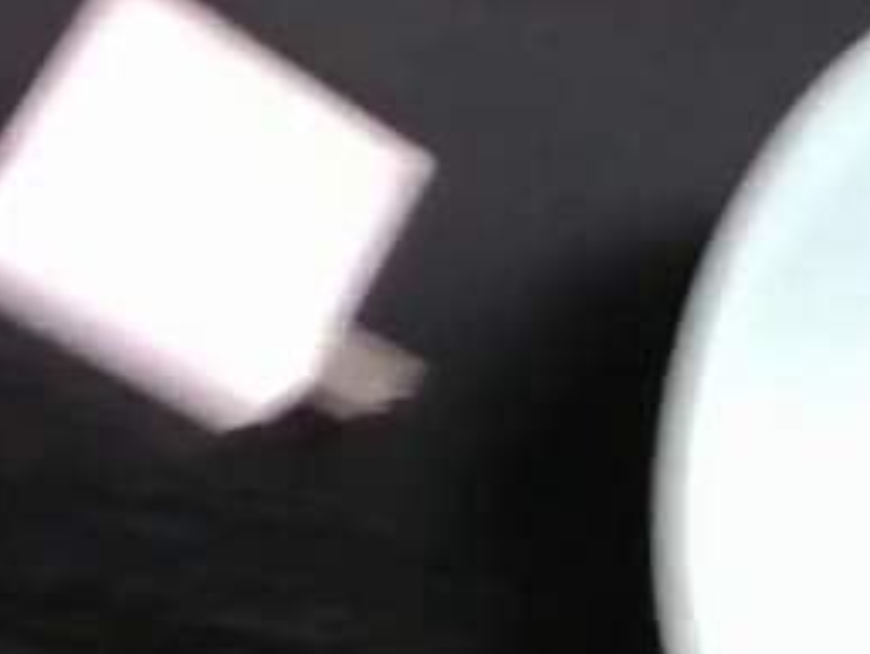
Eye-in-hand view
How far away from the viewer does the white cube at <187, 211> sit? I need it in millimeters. 315 mm
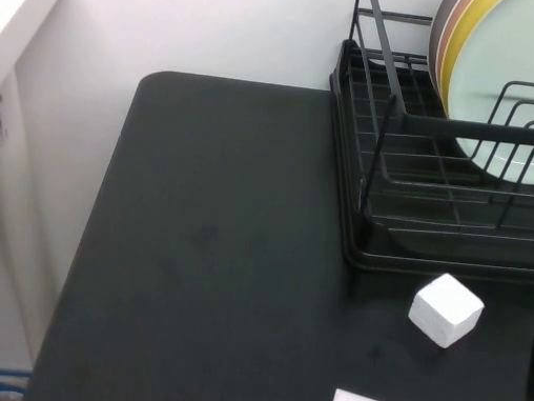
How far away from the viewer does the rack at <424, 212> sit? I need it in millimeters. 529 mm
